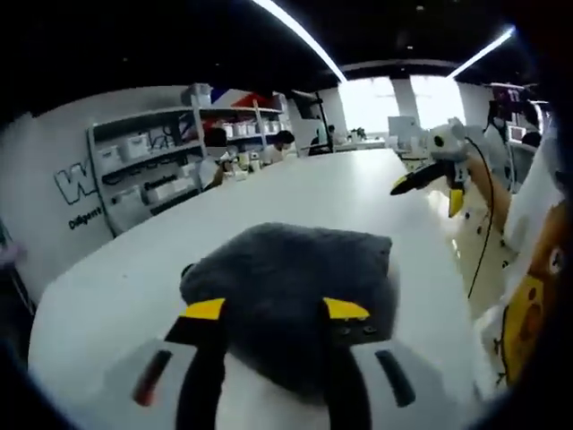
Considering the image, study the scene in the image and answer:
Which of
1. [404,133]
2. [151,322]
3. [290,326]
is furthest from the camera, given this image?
[404,133]

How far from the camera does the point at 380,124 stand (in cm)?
453.4

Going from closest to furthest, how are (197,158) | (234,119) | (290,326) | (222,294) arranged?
1. (290,326)
2. (222,294)
3. (197,158)
4. (234,119)

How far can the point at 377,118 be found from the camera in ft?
14.795

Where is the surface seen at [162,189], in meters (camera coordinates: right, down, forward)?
(-1.425, -0.305, 1.921)

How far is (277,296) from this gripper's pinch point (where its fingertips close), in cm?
1.5

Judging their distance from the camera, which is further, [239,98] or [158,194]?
[239,98]

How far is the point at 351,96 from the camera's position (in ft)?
15.124

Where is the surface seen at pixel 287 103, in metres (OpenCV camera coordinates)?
(0.198, -3.478, 5.155)

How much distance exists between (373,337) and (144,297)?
353 mm

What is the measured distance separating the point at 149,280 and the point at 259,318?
31.8 centimetres

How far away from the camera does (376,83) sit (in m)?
4.013

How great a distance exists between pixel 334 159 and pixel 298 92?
1083 millimetres

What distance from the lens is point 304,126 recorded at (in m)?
5.272

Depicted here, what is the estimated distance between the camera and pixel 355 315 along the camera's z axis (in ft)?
0.277

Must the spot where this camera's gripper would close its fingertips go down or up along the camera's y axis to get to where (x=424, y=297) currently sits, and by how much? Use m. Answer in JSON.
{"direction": "down", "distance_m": 0.042}

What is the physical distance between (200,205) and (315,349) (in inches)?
33.29

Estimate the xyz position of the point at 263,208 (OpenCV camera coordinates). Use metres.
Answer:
(-0.054, -0.020, 0.568)

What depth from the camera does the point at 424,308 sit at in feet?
0.450

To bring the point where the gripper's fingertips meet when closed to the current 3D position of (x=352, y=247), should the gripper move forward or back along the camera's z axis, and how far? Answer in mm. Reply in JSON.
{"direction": "forward", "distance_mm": 42}

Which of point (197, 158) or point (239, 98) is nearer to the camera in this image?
point (197, 158)

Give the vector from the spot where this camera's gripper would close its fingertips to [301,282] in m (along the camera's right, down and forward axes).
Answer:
(0.018, 0.004, 0.021)

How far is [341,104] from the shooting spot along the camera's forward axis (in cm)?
488.8

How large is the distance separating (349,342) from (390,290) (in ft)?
0.510

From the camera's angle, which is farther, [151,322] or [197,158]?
[197,158]

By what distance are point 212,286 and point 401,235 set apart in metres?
0.293

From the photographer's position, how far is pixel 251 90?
12.923 feet
